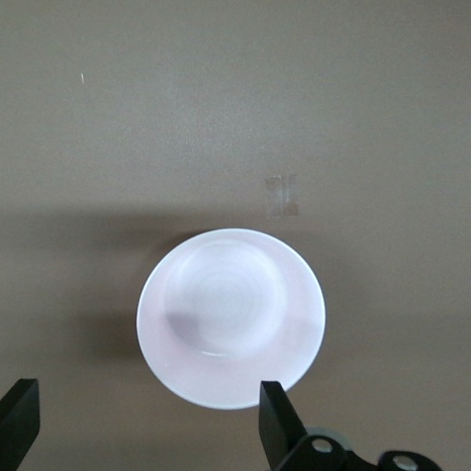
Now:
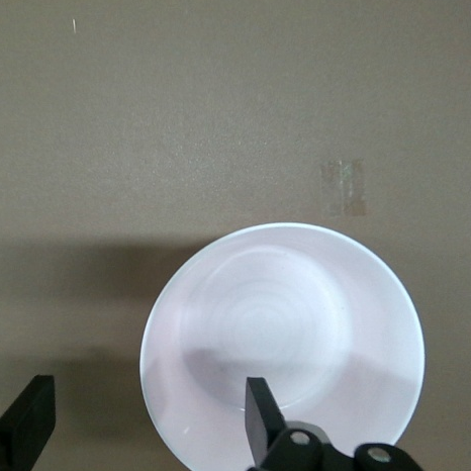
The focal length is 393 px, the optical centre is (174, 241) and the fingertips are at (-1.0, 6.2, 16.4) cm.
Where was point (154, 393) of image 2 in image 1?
[146, 342]
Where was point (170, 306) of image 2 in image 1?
[157, 282]
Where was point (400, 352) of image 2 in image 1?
[313, 316]
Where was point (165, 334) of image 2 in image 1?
[154, 302]
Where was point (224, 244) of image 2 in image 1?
[195, 239]
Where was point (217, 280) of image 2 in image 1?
[191, 263]
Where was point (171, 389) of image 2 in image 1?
[157, 338]
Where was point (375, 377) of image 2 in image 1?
[299, 329]
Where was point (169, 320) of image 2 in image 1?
[156, 293]
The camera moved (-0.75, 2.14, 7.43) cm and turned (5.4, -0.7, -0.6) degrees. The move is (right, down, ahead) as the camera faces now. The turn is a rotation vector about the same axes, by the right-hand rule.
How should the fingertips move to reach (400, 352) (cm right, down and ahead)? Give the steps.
Same point in image 1: (313, 316)
Lens distortion: small
With the camera's turn undone = (313, 316) rotated by (-5.4, 0.7, 0.6) degrees = (321, 357)
Parallax in x = 321 - 400 = -79 px
Pixels from centre = 321 - 174 = 147 px
Depth = (focal length · move right - pixels from centre · move ahead) / parallax = (393 · (-0.75) - 147 · 7.43) / (-79) = (-294.75 - 1092.21) / (-79) = -1386.96 / (-79) = 17.6 cm
Right of the camera = (x - centre x) · depth / focal length = (400 - 174) · 17.6 / 393 = 10.1 cm
Down from the camera = (y - centre y) · depth / focal length = (352 - 241) · 17.6 / 393 = 5.0 cm
Offset = (right, down, depth) - fingertips = (10.1, 5.0, 17.6) - (-1.0, 6.2, 16.4) = (11.1, -1.2, 1.2) cm
Between the fingers? no
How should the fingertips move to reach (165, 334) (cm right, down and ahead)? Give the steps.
Same point in image 1: (154, 302)
Lens distortion: small
With the camera's turn undone = (154, 302) rotated by (-5.4, 0.7, 0.6) degrees = (158, 340)
Parallax in x = 158 - 165 = -7 px, too small to triangulate
Depth by eye ≈ 19.4 cm
Right of the camera = (x - centre x) · depth / focal length = (165 - 174) · 19.4 / 393 = -0.4 cm
Down from the camera = (y - centre y) · depth / focal length = (334 - 241) · 19.4 / 393 = 4.6 cm
Offset = (right, down, depth) - fingertips = (-0.4, 4.6, 19.4) - (-1.0, 6.2, 16.4) = (0.6, -1.6, 3.0) cm
Between the fingers? no
